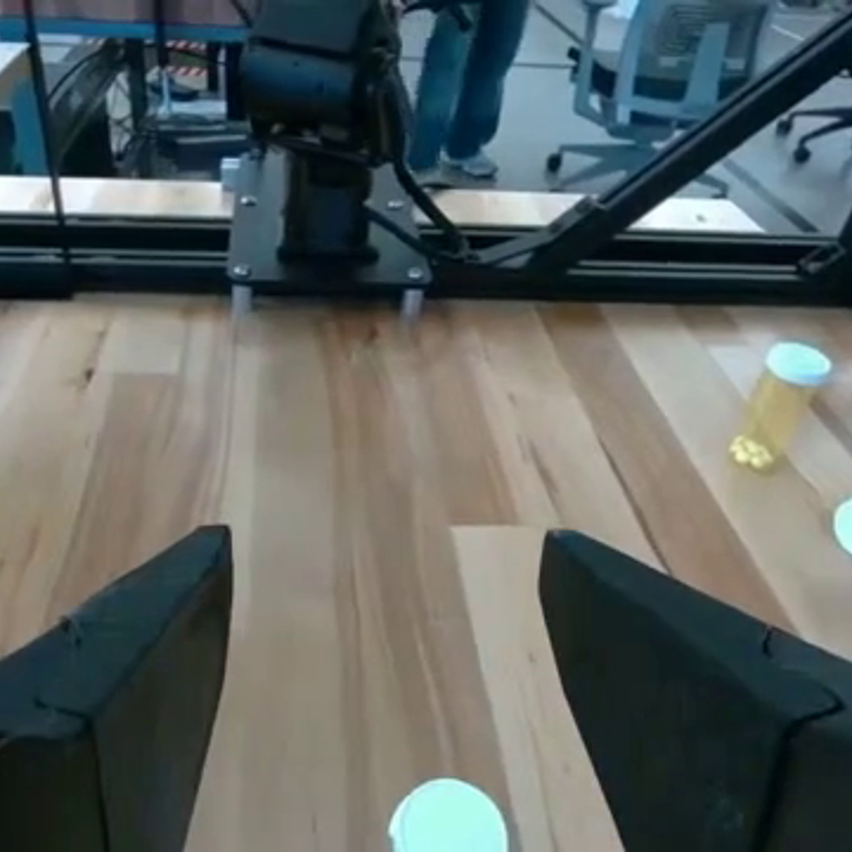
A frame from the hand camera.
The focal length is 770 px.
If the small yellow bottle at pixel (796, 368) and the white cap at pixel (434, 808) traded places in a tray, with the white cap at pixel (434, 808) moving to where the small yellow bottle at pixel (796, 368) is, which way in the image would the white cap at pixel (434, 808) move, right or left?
right

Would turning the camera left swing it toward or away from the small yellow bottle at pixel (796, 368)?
away from

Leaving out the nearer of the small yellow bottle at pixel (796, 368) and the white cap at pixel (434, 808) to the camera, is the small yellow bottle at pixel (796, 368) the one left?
yes

